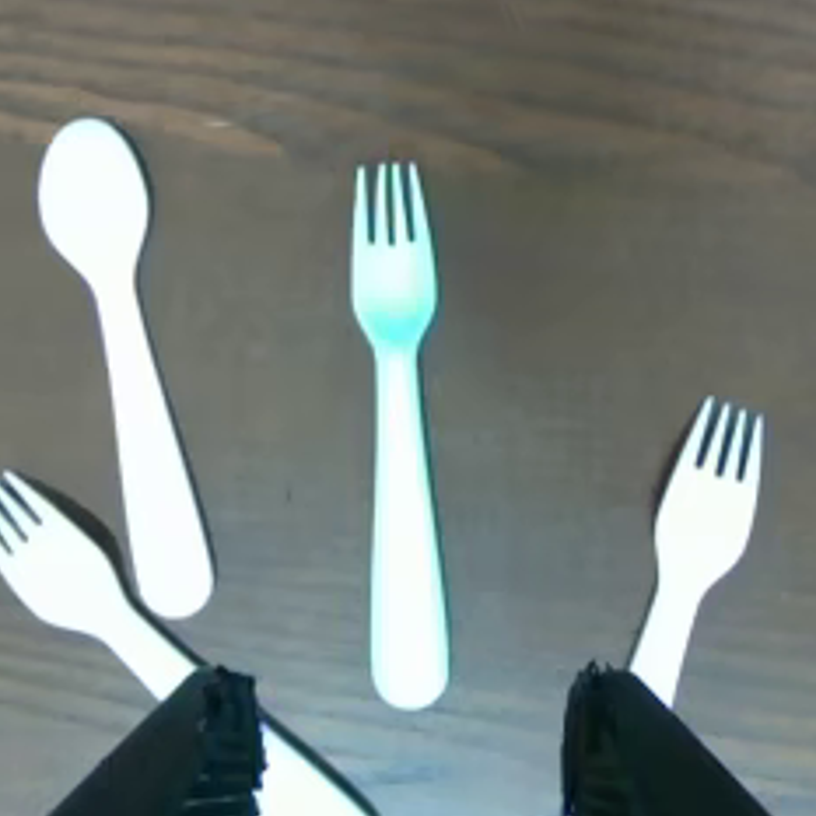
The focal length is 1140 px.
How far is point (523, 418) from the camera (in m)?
0.345
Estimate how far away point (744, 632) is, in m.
0.330
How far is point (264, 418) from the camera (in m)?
0.349
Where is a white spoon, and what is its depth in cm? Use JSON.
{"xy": [89, 173], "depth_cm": 36.4}
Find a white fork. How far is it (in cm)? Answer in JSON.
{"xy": [393, 243], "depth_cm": 35.1}
